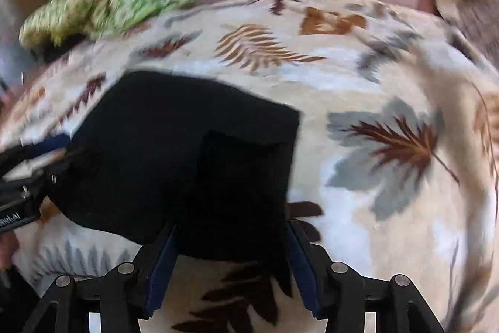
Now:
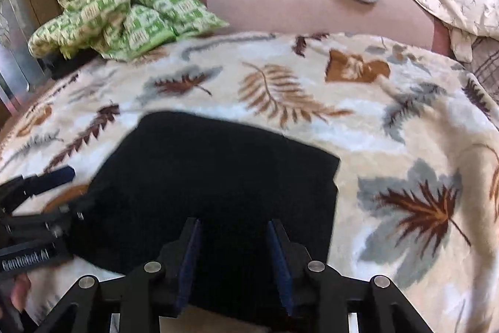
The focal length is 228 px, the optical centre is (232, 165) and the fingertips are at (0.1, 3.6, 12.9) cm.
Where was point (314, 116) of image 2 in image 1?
[285, 62]
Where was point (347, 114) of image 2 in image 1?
[319, 59]
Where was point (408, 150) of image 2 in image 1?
[383, 89]
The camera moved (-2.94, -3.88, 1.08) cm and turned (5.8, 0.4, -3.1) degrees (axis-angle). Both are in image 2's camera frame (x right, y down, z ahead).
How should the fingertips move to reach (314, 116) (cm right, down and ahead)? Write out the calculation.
In image 1: (285, 62)
Lens distortion: noticeable, but triangulation still works here
With the camera's turn undone = (285, 62) rotated by (-5.8, -0.4, 3.1) degrees = (286, 92)
Parallax in x = 286 - 314 = -28 px
Pixels from centre = 286 - 232 = 54 px
Depth = (focal length * move right - pixels from centre * move ahead) / parallax = (228 * (-2.94) - 54 * 1.08) / (-28) = (-670.32 - 58.32) / (-28) = -728.64 / (-28) = 26.0 cm
Right of the camera ≈ 10.0 cm
Down from the camera ≈ -6.0 cm
From the fingertips = (right, down, depth) - fingertips = (10.0, -6.0, 26.0) - (0.1, 3.6, 12.9) = (9.9, -9.6, 13.1) cm
Would the fingertips close on that exact spot? no
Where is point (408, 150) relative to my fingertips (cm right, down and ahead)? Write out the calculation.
In image 1: (383, 89)
Lens distortion: too large to triangulate
Estimated depth ≈ 20.7 cm
Right of the camera ≈ 20.6 cm
Down from the camera ≈ -1.7 cm
From the fingertips = (right, down, depth) - fingertips = (20.6, -1.7, 20.7) - (0.1, 3.6, 12.9) = (20.5, -5.3, 7.8) cm
Would the fingertips close on that exact spot? no
